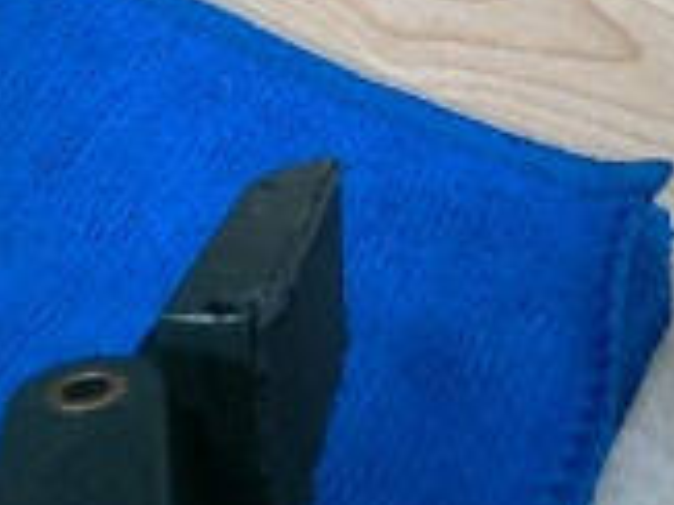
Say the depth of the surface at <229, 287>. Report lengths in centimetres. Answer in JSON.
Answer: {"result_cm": 7.5}
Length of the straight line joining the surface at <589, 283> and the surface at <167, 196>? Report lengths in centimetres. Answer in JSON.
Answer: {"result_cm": 5.8}
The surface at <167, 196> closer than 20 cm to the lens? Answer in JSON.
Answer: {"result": true}
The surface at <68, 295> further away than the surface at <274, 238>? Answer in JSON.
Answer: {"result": true}
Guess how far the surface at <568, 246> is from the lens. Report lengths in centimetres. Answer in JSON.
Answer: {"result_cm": 10.5}
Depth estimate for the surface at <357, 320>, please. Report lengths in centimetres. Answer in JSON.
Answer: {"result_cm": 10.7}
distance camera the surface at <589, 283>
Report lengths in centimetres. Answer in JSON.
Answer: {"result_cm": 10.1}
